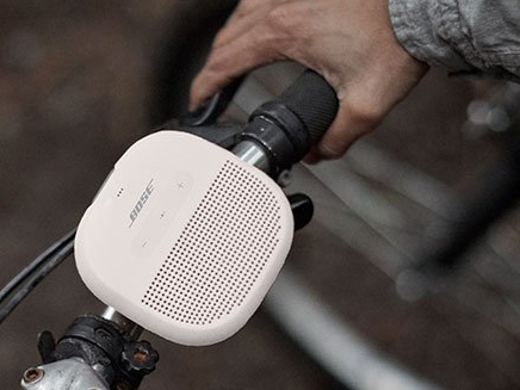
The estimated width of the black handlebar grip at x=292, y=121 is 34 mm.
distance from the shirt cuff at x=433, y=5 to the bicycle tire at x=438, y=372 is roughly 651 mm
